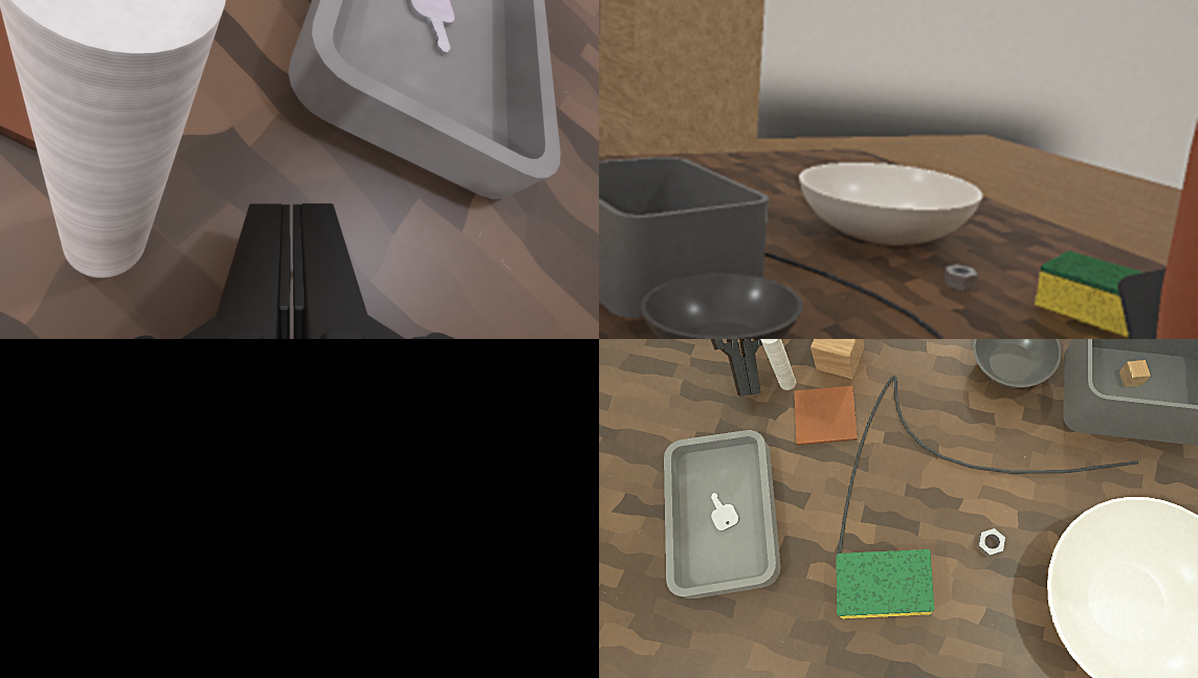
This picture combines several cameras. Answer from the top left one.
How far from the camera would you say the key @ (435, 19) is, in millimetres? 204 millimetres from the camera.
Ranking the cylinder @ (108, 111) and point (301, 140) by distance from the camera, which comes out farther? Point (301, 140) is the farther one.
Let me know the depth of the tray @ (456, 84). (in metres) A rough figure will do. 0.19 metres, roughly.
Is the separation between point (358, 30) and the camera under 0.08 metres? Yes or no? no
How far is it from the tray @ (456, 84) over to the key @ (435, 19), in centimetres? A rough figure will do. It's about 3 centimetres.
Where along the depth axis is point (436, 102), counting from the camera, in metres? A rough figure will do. 0.18 metres from the camera.
